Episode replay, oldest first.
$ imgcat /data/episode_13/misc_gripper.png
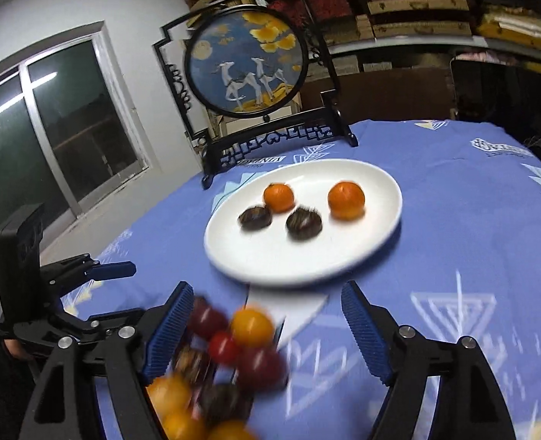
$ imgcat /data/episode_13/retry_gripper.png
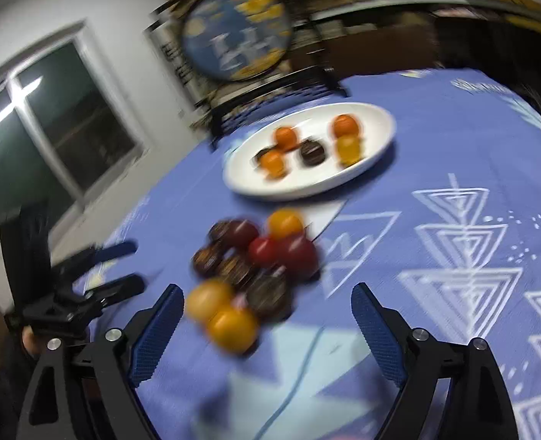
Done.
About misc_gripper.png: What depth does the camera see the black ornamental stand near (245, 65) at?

About 48.4cm.

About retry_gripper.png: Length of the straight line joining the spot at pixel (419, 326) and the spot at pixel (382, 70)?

The distance is about 128.7cm.

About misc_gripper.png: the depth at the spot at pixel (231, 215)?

35.8cm.

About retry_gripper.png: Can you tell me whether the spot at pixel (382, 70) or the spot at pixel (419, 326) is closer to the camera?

The spot at pixel (419, 326) sits closer.

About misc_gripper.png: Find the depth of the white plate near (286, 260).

It's 26.1cm away.

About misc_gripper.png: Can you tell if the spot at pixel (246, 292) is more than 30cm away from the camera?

No.

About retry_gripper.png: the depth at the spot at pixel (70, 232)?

94.1cm or so.

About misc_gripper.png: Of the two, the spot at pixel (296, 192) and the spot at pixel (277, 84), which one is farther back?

The spot at pixel (277, 84) is the farther one.

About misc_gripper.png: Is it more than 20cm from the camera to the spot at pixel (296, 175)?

Yes.

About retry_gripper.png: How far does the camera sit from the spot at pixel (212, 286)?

Estimated at 18.8cm.

